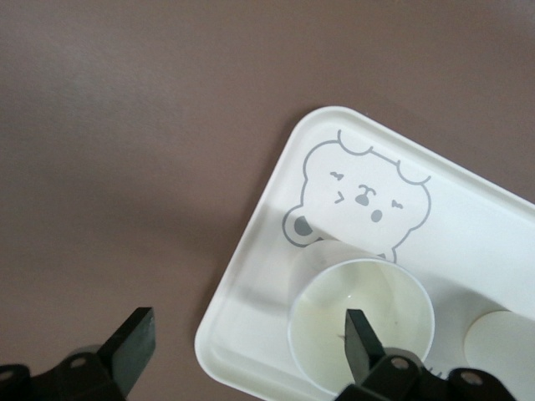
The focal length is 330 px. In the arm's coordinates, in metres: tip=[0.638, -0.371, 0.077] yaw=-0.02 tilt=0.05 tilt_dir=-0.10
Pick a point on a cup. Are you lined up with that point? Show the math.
Cup: pixel (338, 277)
Going straight down, the gripper lands at: (250, 277)
Error right in the image: about 0.067 m
Error up in the image: about -0.003 m
Image right, in the arm's axes = (cos(yaw), sin(yaw)) = (cos(-0.02), sin(-0.02)) = (1.000, -0.020)
Image up, in the arm's axes = (-sin(yaw), cos(yaw)) = (0.020, 1.000)
Move = error right * image right + error up * image up = 0.067 * (1.000, -0.020) + (-0.003) * (0.020, 1.000) = (0.067, -0.004) m
Goal = tip + move = (0.638, -0.371) + (0.067, -0.004) = (0.705, -0.375) m
Length of the move = sqrt(0.067^2 + (-0.004)^2) = 0.067 m
Lined up (within 0.02 m)? 0.067 >= 0.02, so no
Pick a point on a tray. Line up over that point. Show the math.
Tray: pixel (460, 231)
Going straight down, the gripper lands at: (250, 277)
Error right in the image: about 0.160 m
Error up in the image: about 0.029 m
Image right, in the arm's axes = (cos(yaw), sin(yaw)) = (cos(-0.02), sin(-0.02)) = (1.000, -0.020)
Image up, in the arm's axes = (-sin(yaw), cos(yaw)) = (0.020, 1.000)
Move = error right * image right + error up * image up = 0.160 * (1.000, -0.020) + 0.029 * (0.020, 1.000) = (0.161, 0.026) m
Goal = tip + move = (0.638, -0.371) + (0.161, 0.026) = (0.799, -0.345) m
Length of the move = sqrt(0.161^2 + 0.026^2) = 0.163 m
Lined up to begin with (within 0.02 m)? 0.163 >= 0.02, so no
